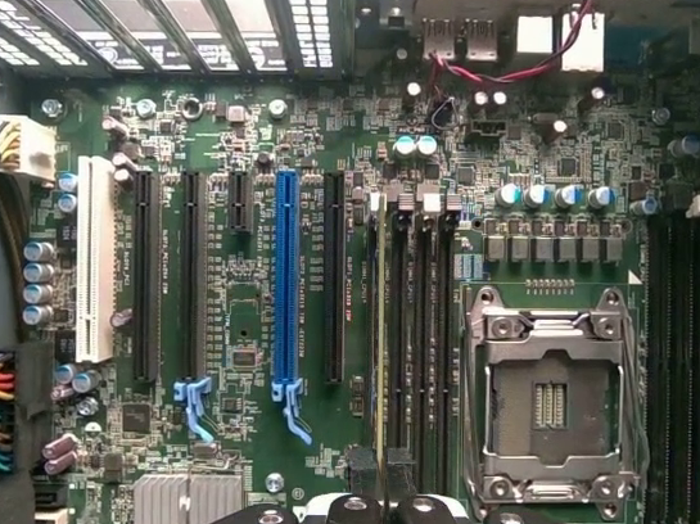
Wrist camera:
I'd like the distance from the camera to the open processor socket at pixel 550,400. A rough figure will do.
22 cm
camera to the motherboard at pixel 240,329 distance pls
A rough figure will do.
22 cm
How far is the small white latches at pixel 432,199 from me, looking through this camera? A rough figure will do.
21 cm
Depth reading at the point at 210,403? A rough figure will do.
22 cm
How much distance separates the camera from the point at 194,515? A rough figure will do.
22 cm
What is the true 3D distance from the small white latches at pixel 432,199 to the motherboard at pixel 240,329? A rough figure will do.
10 cm
